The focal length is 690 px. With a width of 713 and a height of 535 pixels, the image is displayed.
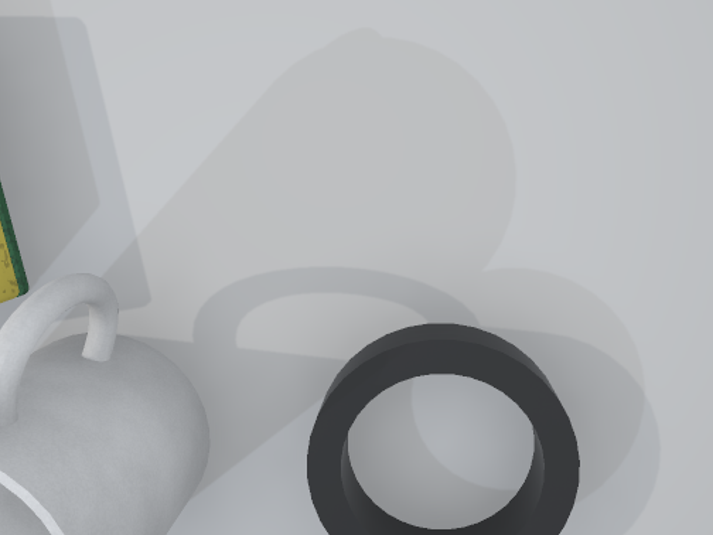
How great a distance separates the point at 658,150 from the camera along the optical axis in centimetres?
25.1

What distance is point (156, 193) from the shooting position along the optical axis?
0.272m

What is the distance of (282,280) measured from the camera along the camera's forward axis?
27.3 cm

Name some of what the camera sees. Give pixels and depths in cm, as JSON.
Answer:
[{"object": "mug", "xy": [57, 450], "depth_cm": 19.8}]

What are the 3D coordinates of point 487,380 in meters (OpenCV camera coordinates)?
(0.048, 0.041, 0.248)

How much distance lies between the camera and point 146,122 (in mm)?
268

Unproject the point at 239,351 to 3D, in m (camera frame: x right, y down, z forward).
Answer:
(-0.047, 0.034, 0.280)

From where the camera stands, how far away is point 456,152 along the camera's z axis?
0.259 metres

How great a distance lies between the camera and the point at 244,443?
0.287 meters

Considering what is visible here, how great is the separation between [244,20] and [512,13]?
99 mm

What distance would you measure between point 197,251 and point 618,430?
183 mm

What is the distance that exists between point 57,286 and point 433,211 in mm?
133

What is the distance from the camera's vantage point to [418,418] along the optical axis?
0.911 feet

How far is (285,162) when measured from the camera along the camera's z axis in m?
0.265
